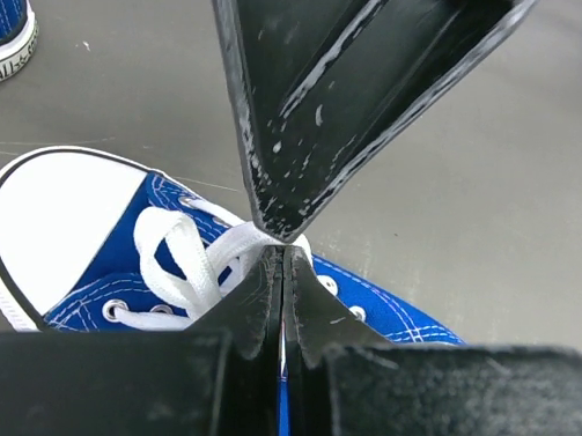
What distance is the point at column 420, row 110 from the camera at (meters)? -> The camera is 0.098 m from the point at column 420, row 110.
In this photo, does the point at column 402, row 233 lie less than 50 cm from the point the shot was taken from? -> yes
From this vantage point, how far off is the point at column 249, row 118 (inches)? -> About 4.0 in from the camera.
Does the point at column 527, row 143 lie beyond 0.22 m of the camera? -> yes
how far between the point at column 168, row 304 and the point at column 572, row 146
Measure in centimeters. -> Estimated: 32.0 cm.
